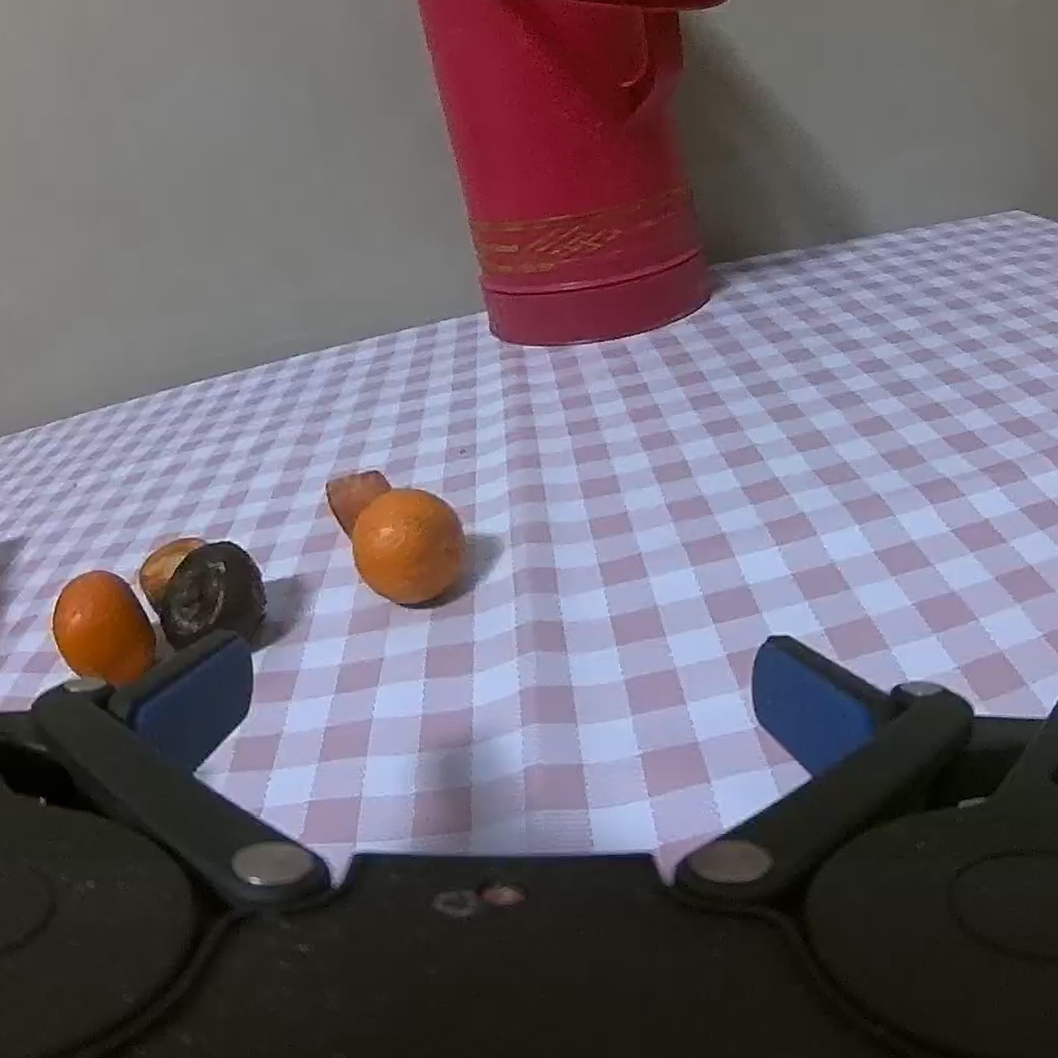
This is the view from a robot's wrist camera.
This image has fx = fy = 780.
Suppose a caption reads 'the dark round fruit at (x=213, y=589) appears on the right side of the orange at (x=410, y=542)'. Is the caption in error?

yes

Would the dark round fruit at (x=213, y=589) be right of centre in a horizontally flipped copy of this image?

yes

